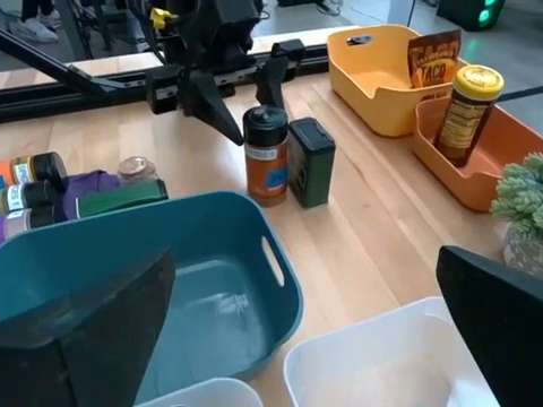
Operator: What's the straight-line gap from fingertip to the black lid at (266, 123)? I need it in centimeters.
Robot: approximately 26.2 centimetres
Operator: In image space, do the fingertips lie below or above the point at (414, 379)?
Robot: above
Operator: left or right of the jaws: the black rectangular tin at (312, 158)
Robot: right
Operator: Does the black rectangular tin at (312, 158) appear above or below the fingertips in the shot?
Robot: above
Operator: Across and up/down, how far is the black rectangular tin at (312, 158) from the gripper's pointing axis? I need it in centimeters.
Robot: right 3.0 centimetres / down 3.0 centimetres
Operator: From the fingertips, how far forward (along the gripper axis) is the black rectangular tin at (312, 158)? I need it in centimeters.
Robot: approximately 26.4 centimetres
